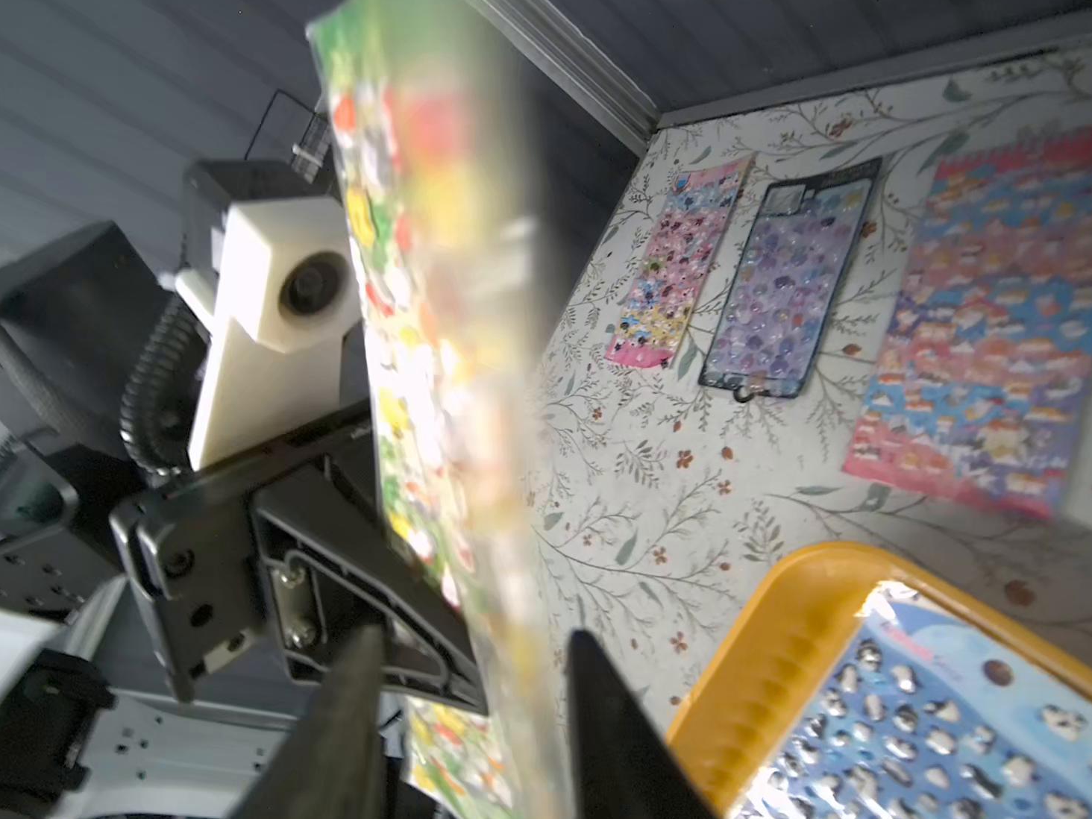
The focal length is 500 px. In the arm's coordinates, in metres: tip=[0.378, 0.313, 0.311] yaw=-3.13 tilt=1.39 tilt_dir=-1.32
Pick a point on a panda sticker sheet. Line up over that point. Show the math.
Panda sticker sheet: at (940, 732)
Where the gripper would land: (480, 658)
Error right in the picture ~ -0.007 m (measured in the arm's xy plane; from this camera angle, the point appears right of the landing spot)
Error up in the picture ~ 0.028 m (measured in the arm's xy plane; from this camera angle, the point appears below the landing spot)
Picture right, in the arm's axes = (cos(yaw), sin(yaw)) = (cos(-3.13), sin(-3.13)) = (-1.000, -0.012)
Picture up, in the arm's axes = (-sin(yaw), cos(yaw)) = (0.012, -1.000)
Move = error right * picture right + error up * picture up = -0.007 * (-1.000, -0.012) + 0.028 * (0.012, -1.000) = (0.007, -0.028) m
Goal = tip + move = (0.378, 0.313) + (0.007, -0.028) = (0.385, 0.285) m
Length of the move = sqrt(0.007**2 + (-0.028)**2) = 0.029 m
Lined up already (within 0.02 m)? 0.029 >= 0.02, so no
